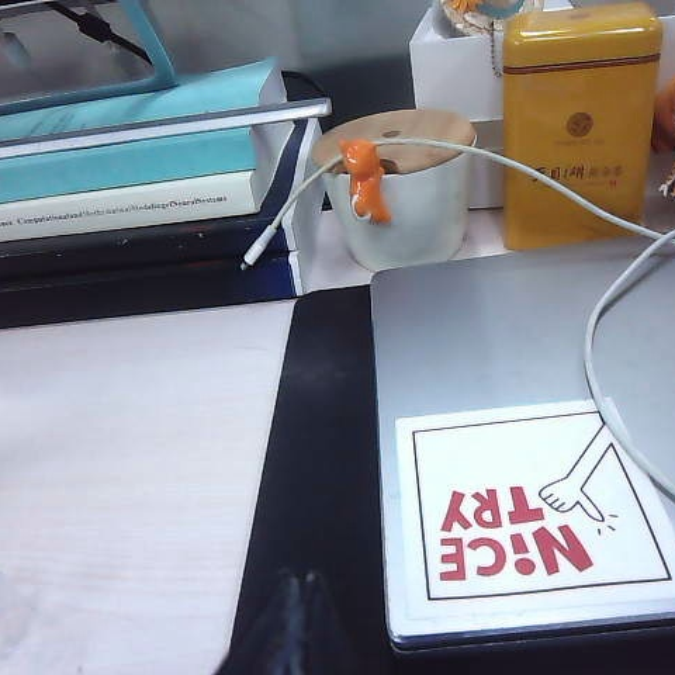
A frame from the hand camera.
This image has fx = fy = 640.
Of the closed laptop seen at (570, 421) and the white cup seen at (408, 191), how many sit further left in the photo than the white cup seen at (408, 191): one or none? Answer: none
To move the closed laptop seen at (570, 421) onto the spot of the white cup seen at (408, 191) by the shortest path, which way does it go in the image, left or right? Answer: left
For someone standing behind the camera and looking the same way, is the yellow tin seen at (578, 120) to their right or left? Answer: right
